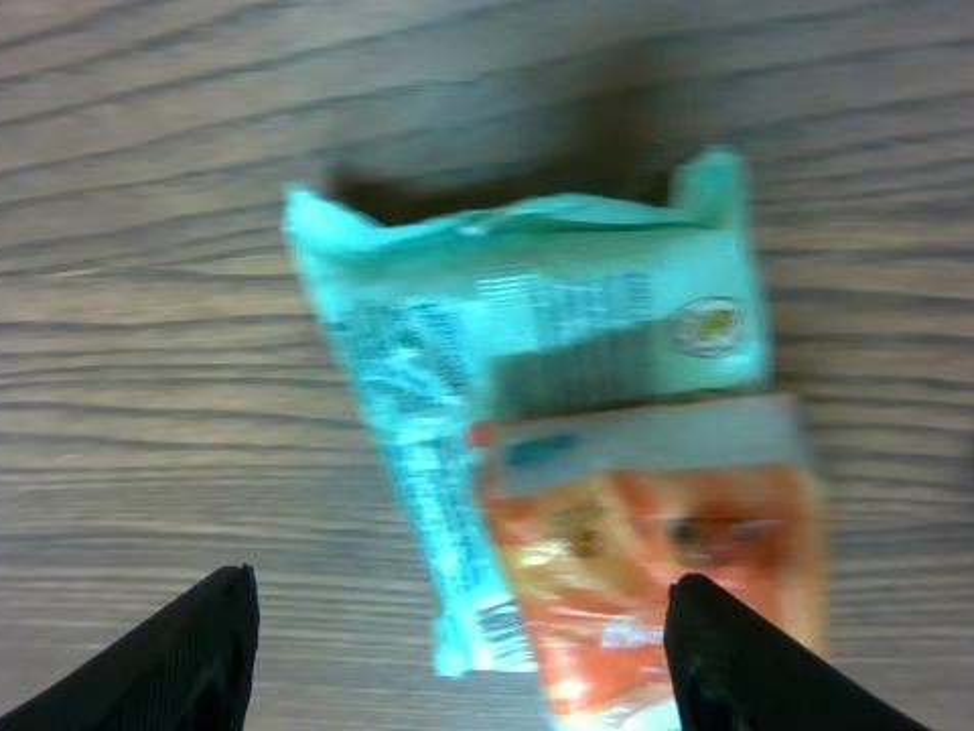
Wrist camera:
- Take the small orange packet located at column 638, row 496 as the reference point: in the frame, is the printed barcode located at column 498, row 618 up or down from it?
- down
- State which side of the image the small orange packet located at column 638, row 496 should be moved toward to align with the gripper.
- left
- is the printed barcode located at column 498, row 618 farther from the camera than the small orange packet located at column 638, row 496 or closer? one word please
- farther
